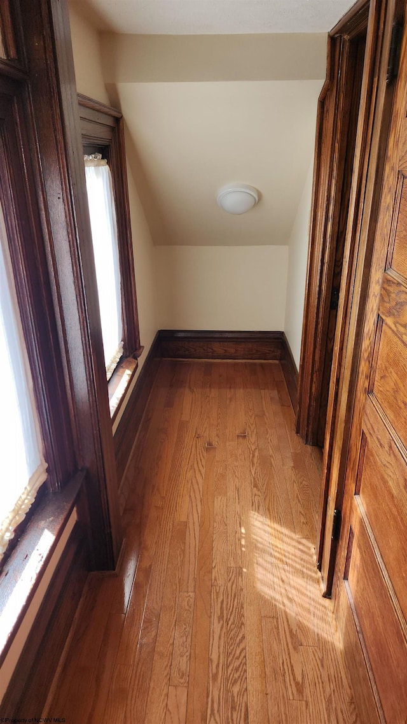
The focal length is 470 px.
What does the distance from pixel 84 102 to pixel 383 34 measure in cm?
102

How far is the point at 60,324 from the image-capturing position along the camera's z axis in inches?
54.6

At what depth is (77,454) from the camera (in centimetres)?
156

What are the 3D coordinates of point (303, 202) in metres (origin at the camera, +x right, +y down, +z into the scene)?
(0.57, -0.90, 2.68)

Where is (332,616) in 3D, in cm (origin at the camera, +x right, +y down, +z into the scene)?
(42, 83, 156)

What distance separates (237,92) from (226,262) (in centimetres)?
135

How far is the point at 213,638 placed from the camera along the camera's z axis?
149 centimetres

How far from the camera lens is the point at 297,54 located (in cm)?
195

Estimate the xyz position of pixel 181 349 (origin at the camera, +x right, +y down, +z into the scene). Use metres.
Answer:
(-0.16, -0.09, 3.51)

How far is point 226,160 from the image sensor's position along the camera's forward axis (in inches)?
97.0

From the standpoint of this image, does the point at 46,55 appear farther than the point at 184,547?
No

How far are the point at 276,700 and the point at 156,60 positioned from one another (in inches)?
91.7

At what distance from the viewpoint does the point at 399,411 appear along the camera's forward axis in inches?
40.7

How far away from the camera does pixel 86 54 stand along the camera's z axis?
5.83 ft

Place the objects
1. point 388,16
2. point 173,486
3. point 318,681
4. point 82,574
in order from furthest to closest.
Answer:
point 173,486
point 82,574
point 318,681
point 388,16

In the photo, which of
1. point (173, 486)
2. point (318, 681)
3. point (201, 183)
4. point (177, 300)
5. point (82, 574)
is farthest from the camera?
point (177, 300)

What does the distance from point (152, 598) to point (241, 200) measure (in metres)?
2.05

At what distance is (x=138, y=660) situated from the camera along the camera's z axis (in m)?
1.43

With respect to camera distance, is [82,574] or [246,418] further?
[246,418]

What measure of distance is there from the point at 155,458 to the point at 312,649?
115 centimetres

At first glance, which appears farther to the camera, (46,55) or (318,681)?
(318,681)

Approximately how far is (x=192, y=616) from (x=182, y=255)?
235cm

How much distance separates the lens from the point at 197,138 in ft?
7.59
